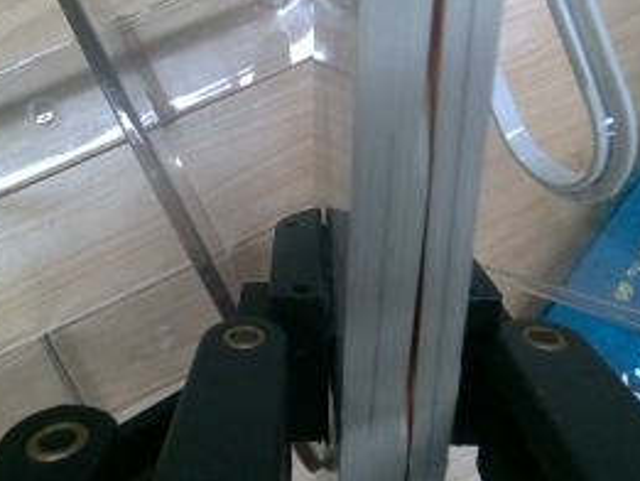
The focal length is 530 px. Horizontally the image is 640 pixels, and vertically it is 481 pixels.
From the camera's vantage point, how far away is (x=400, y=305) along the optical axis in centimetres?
6.5

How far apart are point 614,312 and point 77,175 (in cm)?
22.3

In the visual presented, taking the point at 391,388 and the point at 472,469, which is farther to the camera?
the point at 472,469

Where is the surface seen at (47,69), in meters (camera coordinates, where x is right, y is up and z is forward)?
(-0.105, 0.066, 0.202)

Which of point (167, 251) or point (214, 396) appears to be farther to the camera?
point (167, 251)

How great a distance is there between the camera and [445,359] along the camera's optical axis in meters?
0.068

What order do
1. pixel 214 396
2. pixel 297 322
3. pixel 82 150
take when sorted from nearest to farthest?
1. pixel 214 396
2. pixel 297 322
3. pixel 82 150

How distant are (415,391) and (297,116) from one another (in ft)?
0.552

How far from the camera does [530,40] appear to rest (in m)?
0.233

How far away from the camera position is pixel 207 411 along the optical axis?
0.060 m

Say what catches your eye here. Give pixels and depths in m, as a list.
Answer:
- thin white book (410,236): 0.063 m

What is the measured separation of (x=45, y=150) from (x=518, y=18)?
20.4 cm

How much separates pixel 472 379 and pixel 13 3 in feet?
0.697

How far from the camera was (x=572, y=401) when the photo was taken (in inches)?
2.46

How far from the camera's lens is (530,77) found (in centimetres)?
23.5

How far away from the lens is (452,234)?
0.210 feet

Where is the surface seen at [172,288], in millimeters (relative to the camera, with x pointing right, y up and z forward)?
(-60, -20, 217)

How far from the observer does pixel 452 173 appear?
0.062 meters
